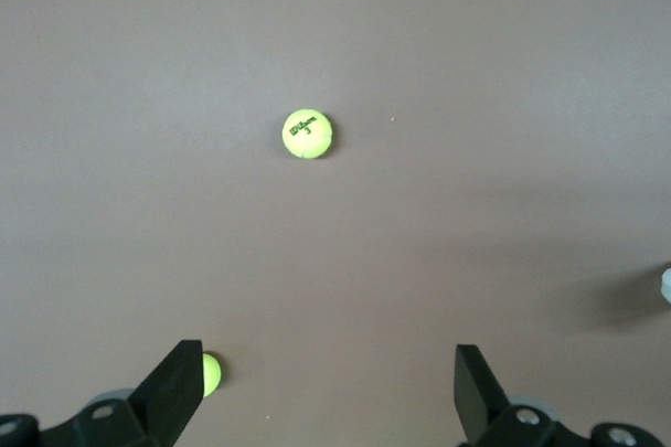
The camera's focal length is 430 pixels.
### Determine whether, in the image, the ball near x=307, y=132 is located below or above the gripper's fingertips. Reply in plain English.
In the image, the ball near x=307, y=132 is above the gripper's fingertips.

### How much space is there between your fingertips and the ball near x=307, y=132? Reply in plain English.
About 44.5 cm.

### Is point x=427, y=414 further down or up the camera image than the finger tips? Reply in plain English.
In the camera image, point x=427, y=414 appears further down.

